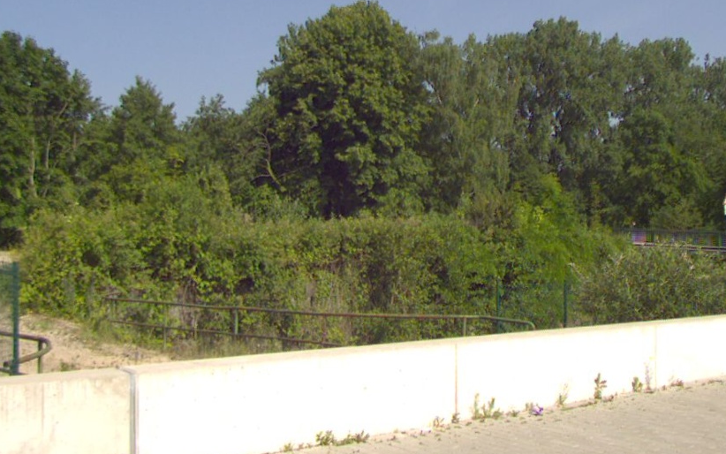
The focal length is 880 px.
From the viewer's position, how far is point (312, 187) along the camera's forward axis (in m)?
64.2

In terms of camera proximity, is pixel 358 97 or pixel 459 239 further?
pixel 358 97

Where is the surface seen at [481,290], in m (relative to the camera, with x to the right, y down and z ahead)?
(3.69, 1.90, 27.62)

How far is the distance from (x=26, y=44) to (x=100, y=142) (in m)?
7.43

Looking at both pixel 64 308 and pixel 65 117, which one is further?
pixel 65 117

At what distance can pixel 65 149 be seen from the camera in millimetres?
55117

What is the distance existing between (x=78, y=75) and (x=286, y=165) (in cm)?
1510

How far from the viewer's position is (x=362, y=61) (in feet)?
212

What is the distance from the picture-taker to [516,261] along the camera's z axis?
31.4 m

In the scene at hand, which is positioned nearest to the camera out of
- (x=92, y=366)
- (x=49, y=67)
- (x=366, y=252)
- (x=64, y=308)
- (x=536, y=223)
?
(x=92, y=366)

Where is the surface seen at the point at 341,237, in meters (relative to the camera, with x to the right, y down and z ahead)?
(-0.63, 0.28, 25.12)

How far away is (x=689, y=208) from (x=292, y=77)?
124 feet

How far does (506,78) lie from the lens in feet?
213

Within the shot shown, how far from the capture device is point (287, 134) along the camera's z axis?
202 ft

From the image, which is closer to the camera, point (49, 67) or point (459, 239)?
point (459, 239)

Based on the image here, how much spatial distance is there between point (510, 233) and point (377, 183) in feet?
95.8

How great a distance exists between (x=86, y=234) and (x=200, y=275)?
9.21ft

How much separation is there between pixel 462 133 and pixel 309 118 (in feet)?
39.0

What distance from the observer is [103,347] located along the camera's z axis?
1521 centimetres

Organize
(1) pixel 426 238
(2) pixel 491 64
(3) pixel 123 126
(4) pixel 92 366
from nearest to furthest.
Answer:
(4) pixel 92 366 < (1) pixel 426 238 < (3) pixel 123 126 < (2) pixel 491 64

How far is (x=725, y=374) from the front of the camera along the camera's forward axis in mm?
9175

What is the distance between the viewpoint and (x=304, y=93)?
60917 millimetres

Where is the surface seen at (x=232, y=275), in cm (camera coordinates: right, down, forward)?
(-309, 109, 2062)
